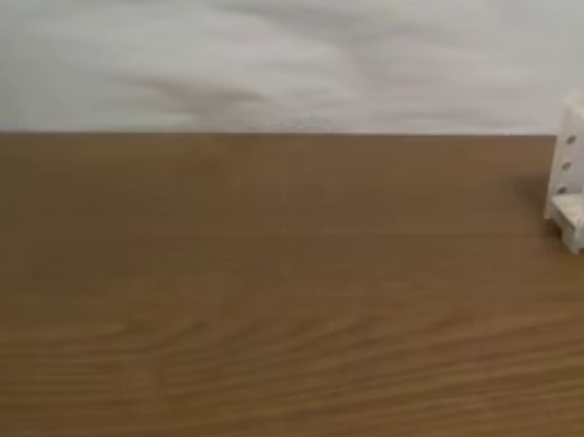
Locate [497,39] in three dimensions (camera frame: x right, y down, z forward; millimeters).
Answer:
(170, -148, 588)

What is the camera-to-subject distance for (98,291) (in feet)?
1.431

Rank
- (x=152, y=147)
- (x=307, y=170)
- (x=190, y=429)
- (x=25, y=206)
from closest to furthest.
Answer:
1. (x=190, y=429)
2. (x=25, y=206)
3. (x=307, y=170)
4. (x=152, y=147)

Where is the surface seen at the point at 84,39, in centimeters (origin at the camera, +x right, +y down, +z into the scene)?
(-16.1, -14.1, 60.2)

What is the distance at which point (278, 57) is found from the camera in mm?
604

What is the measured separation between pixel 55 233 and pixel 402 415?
0.877 feet

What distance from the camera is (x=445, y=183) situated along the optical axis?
0.547m

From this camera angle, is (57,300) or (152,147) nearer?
(57,300)

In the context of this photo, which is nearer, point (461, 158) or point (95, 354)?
point (95, 354)

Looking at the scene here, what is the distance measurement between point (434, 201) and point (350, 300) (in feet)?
0.444

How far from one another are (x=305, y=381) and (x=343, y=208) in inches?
6.97

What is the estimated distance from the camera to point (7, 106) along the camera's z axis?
633mm

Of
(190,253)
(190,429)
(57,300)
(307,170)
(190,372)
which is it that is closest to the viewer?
(190,429)

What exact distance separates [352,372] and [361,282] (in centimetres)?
8.0

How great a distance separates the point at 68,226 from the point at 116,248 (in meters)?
0.047

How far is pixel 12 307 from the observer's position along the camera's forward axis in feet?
1.395

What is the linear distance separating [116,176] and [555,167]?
0.316 m

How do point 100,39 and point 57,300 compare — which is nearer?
point 57,300

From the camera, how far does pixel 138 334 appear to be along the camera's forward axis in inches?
15.81

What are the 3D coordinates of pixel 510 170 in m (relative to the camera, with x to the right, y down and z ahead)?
(0.175, -0.039, 0.565)

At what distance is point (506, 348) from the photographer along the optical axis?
0.381 meters

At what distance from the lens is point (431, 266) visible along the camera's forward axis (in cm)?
44.9

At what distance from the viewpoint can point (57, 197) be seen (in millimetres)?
537
